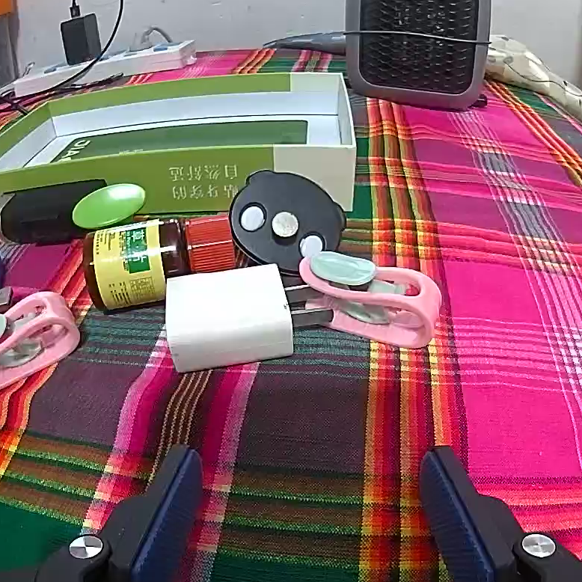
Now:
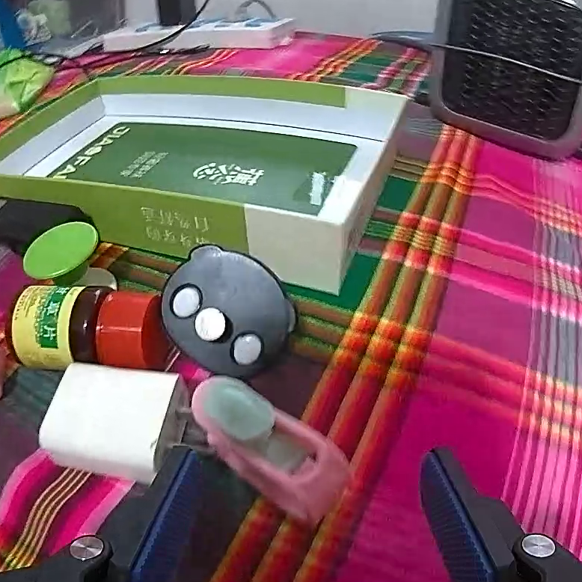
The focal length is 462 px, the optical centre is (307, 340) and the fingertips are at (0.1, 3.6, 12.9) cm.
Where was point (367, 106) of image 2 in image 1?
[308, 87]
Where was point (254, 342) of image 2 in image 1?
[316, 240]
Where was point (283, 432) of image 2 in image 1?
[382, 278]
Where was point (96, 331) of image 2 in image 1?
[188, 249]
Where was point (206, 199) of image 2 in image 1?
[234, 147]
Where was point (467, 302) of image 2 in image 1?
[448, 202]
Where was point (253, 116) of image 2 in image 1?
[206, 111]
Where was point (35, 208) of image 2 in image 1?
[51, 191]
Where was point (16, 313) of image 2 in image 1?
[96, 248]
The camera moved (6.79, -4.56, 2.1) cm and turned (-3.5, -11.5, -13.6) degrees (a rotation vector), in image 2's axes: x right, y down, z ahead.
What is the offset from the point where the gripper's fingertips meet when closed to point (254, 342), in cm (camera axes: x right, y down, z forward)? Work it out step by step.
Same point in image 1: (316, 240)
Lens distortion: small
Without the rotation = (316, 240) rotated by (3.5, 11.5, 13.6) degrees = (439, 223)
Shift in x = 439 - 254 = 185 px
Pixels from centre = 439 - 307 = 132 px
Depth = (focal length * move right - pixels from centre * move ahead) / shift = (462 * 6.79 - 132 * 2.1) / 185 = (3136.98 - 277.2) / 185 = 2859.78 / 185 = 15.5 cm
Right of the camera = (x - centre x) * depth / focal length = (254 - 307) * 15.5 / 462 = -1.8 cm
Down from the camera = (y - centre y) * depth / focal length = (342 - 340) * 15.5 / 462 = 0.1 cm
Offset = (right, down, depth) - fingertips = (-1.8, 0.1, 15.5) - (0.1, 3.6, 12.9) = (-1.9, -3.5, 2.6) cm
Would closing now pinch that exact spot? no
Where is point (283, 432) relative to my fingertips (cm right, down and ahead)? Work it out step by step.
Same point in image 1: (382, 278)
Lens distortion: small
Without the rotation = (382, 278) rotated by (3.5, 11.5, 13.6) degrees = (499, 277)
Shift in x = 499 - 283 = 216 px
Pixels from centre = 499 - 307 = 192 px
Depth = (focal length * move right - pixels from centre * move ahead) / shift = (462 * 6.79 - 192 * 2.1) / 216 = (3136.98 - 403.2) / 216 = 2733.78 / 216 = 12.7 cm
Right of the camera = (x - centre x) * depth / focal length = (283 - 307) * 12.7 / 462 = -0.7 cm
Down from the camera = (y - centre y) * depth / focal length = (432 - 340) * 12.7 / 462 = 2.5 cm
Offset = (right, down, depth) - fingertips = (-0.7, 2.5, 12.7) - (0.1, 3.6, 12.9) = (-0.8, -1.1, -0.2) cm
Would closing now pinch that exact spot? maybe
